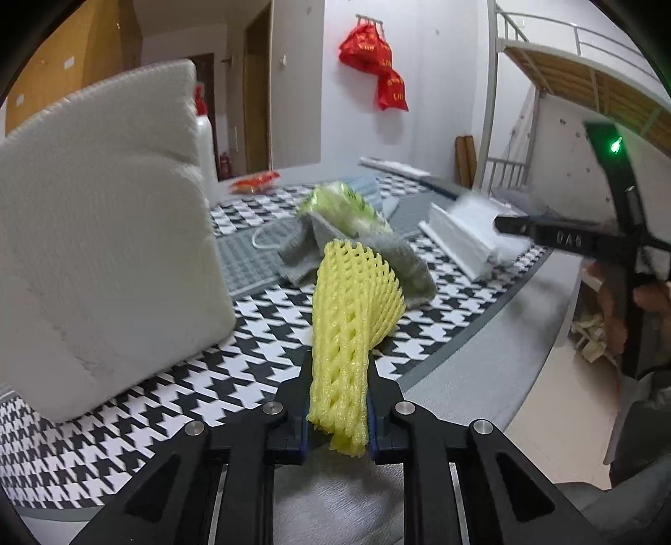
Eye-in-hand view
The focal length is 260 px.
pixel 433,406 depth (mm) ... 124
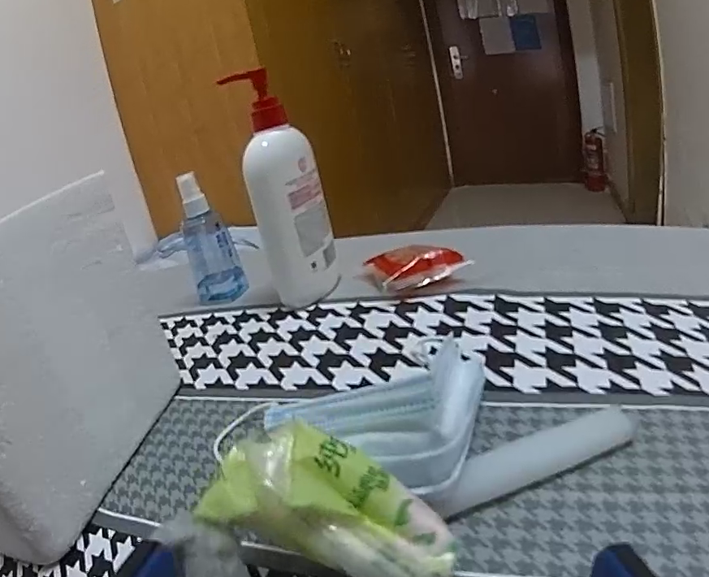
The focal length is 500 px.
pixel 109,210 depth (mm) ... 282
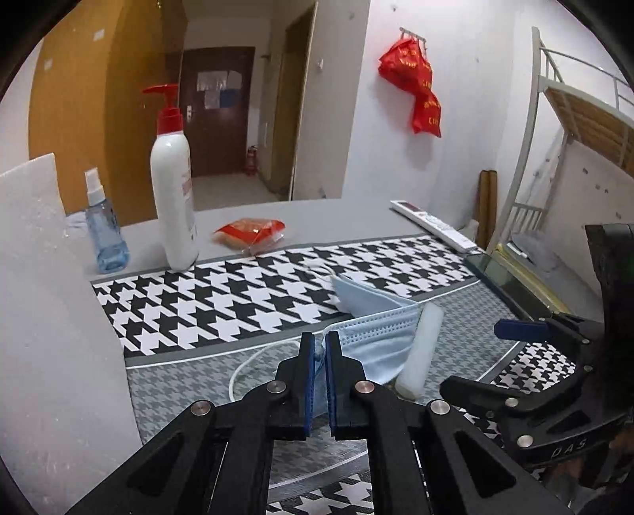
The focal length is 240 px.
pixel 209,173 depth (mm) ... 3167
